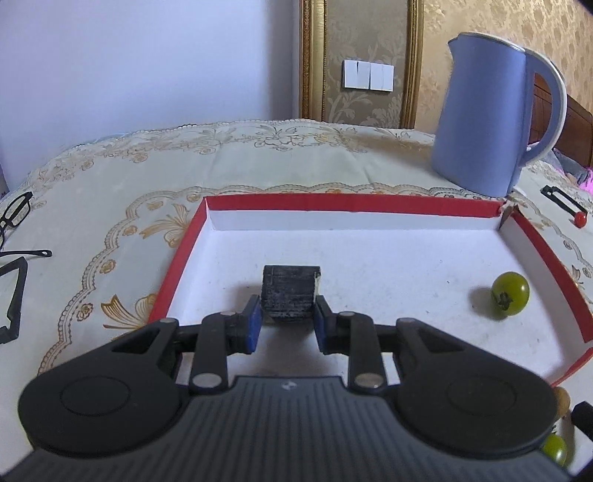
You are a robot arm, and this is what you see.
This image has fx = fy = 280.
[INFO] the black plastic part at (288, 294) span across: 2.9 centimeters.
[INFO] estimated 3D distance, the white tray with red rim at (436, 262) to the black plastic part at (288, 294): 14.2 centimeters.
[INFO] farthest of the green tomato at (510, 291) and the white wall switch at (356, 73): The white wall switch.
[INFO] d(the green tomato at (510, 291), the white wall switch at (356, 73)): 76.6 centimeters.
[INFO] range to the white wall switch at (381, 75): 72.1 centimeters.
